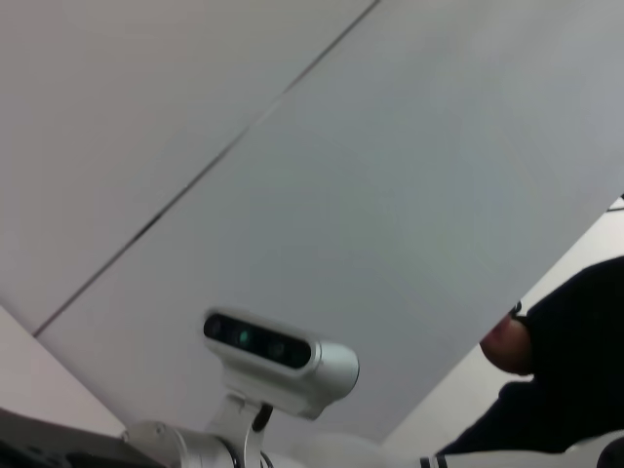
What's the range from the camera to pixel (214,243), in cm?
70.2

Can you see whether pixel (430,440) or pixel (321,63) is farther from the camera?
pixel (430,440)

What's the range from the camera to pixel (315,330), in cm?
71.0

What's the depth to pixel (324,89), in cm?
71.2

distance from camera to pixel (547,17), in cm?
72.8

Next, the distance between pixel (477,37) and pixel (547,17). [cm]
9.1

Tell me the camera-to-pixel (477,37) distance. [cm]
72.3

